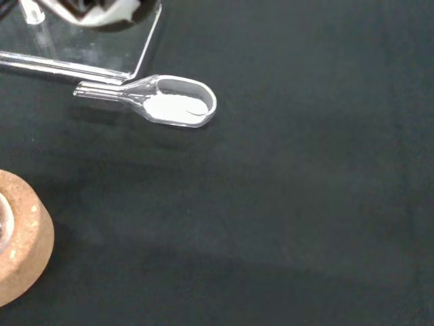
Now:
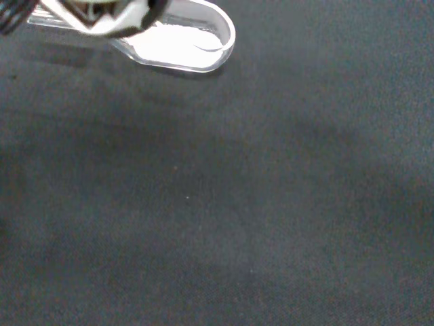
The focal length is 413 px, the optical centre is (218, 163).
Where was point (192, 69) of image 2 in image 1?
[187, 125]
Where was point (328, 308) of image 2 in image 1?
[278, 275]
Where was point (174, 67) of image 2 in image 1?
[175, 124]
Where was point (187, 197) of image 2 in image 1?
[189, 210]
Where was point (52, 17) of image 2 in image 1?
[90, 90]
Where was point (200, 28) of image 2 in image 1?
[191, 97]
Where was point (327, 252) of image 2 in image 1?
[277, 242]
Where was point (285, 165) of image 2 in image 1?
[251, 188]
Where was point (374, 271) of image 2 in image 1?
[306, 253]
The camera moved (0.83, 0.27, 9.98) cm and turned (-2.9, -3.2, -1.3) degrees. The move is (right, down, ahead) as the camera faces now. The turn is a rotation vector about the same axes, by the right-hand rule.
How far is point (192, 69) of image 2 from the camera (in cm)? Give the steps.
Same point in image 1: (187, 125)
Lens distortion: small
Corrected for the turn = (187, 125) rotated by (2.9, 3.2, 1.3) degrees = (211, 103)
Shift in y = 103 − 69 = 34 px
Pixels from centre = 103 − 163 = -60 px
Depth = (focal length × move down − pixels from centre × move ahead) ÷ shift = (413 × 0.27 − (-60) × 9.98) ÷ 34 = (111.51 − (-598.8)) ÷ 34 = 710.31 ÷ 34 = 20.9 cm
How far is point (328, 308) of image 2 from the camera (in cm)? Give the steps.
Same point in image 1: (278, 275)
Lens distortion: small
Corrected for the turn = (278, 275) rotated by (2.9, 3.2, 1.3) degrees = (299, 255)
Shift in y = 255 − 308 = -53 px
Pixels from centre = 255 − 163 = 92 px
Depth = (focal length × move down − pixels from centre × move ahead) ÷ shift = (413 × 0.27 − 92 × 9.98) ÷ (-53) = (111.51 − 918.16) ÷ (-53) = -806.65 ÷ (-53) = 15.2 cm
